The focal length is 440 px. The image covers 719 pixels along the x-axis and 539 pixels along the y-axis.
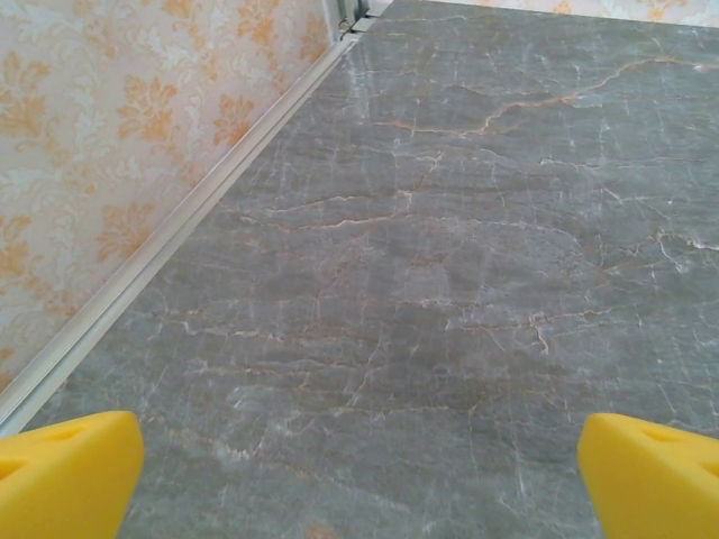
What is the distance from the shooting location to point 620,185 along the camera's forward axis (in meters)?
0.263

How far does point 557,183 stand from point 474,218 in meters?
0.058

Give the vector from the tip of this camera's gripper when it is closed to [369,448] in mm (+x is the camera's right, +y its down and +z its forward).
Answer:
(6, 47, 109)

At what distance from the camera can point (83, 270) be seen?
0.325m

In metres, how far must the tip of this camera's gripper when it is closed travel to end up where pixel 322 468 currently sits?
0.122

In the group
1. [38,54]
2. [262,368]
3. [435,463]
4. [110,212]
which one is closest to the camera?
[435,463]

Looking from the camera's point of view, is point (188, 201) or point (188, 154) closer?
point (188, 201)

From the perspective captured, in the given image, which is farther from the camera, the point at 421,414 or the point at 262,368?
the point at 262,368

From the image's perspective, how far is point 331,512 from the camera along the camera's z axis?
0.190 meters

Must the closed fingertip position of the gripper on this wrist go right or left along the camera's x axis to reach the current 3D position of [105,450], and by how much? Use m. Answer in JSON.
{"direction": "left", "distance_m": 0.047}

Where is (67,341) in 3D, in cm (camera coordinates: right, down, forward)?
(-17.7, 4.4, 27.1)

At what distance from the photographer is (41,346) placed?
31.6cm

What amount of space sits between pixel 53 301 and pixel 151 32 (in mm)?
204

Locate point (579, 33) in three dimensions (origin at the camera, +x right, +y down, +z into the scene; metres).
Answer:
(0.183, -0.193, 0.356)

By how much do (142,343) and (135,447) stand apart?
17.9 cm

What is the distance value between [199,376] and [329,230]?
0.115 meters

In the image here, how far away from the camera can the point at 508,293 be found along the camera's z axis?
235 mm

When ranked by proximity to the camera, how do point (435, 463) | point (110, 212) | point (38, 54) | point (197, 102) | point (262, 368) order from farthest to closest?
point (197, 102)
point (110, 212)
point (38, 54)
point (262, 368)
point (435, 463)

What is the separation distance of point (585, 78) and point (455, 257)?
7.46 inches

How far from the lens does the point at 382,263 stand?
25.9 centimetres

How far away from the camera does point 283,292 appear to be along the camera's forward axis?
0.258m

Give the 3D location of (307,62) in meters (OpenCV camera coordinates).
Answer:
(-0.050, -0.221, 0.466)

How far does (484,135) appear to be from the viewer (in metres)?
0.306

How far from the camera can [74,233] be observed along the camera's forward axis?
1.017 feet

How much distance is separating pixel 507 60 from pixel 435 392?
0.279 metres

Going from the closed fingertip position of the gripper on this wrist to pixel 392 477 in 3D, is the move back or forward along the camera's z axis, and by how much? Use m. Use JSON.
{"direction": "forward", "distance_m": 0.100}
